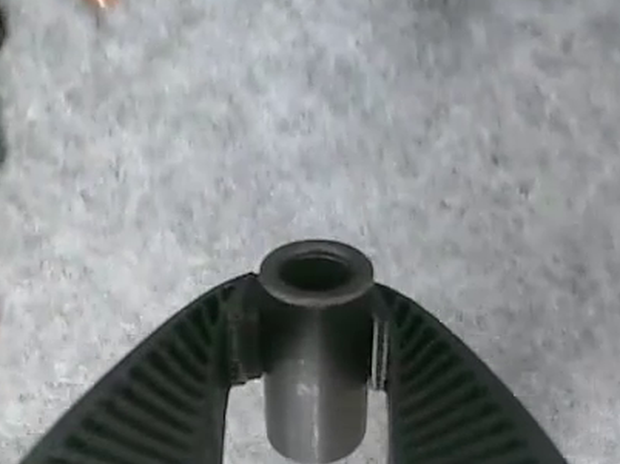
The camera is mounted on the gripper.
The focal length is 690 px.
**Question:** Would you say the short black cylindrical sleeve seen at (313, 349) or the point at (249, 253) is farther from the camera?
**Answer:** the point at (249, 253)

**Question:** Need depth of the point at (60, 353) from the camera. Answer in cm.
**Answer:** approx. 24.1 cm

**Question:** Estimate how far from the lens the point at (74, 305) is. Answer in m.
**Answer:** approx. 0.233 m

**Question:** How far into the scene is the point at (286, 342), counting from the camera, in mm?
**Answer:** approx. 119 mm

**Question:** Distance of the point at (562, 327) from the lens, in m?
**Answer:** approx. 0.218 m

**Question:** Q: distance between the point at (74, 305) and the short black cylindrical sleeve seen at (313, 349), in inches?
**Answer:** approx. 5.5 in

